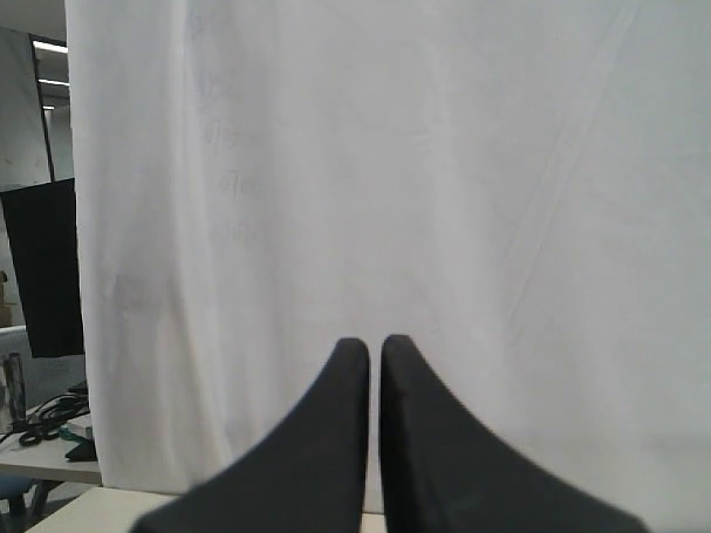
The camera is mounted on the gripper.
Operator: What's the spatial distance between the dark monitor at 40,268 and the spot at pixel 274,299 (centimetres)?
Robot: Roughly 77.3 centimetres.
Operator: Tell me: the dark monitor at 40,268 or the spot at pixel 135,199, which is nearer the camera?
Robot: The spot at pixel 135,199.
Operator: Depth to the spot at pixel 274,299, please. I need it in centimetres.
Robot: Roughly 80.1 centimetres.
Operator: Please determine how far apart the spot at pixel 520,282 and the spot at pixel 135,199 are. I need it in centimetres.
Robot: Roughly 55.9 centimetres.
